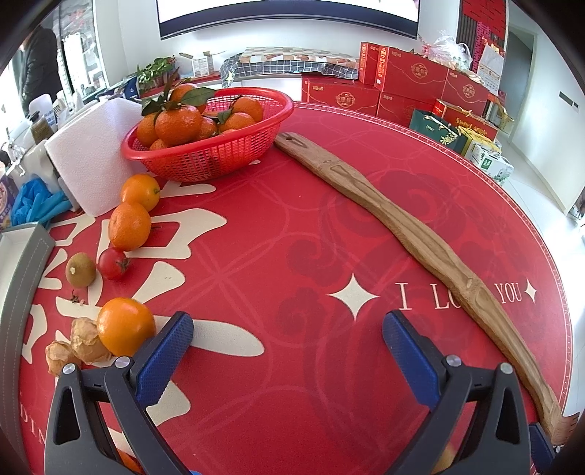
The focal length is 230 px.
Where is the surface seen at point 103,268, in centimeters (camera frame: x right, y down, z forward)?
(-12.4, 1.3, 11.4)

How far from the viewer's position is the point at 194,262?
0.135 metres

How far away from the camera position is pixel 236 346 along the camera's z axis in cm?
10.5

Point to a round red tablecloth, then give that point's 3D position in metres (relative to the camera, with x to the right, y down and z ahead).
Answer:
[293, 227], at (0.004, -0.015, 0.151)

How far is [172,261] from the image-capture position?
0.445 ft

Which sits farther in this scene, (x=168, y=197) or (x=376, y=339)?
(x=168, y=197)

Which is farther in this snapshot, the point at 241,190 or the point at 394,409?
the point at 241,190

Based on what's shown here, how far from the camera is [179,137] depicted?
0.151m

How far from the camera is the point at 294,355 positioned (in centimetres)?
10.3

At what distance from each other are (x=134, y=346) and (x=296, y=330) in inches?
3.31

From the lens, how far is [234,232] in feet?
0.490

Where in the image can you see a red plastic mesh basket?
(219, 157)

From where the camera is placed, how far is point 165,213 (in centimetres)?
16.2

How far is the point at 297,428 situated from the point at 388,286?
95 millimetres

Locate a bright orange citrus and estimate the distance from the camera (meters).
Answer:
[125,325], 0.082 meters

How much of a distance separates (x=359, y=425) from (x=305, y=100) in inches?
55.12

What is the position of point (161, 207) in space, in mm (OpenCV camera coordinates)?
(-106, -35, 167)

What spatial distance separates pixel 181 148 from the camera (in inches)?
4.98

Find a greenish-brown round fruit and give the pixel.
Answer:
[80, 269]

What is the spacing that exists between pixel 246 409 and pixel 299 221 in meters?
0.121

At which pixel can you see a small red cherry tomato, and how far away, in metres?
(113,263), 0.115 metres

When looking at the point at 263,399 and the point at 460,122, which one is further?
the point at 460,122
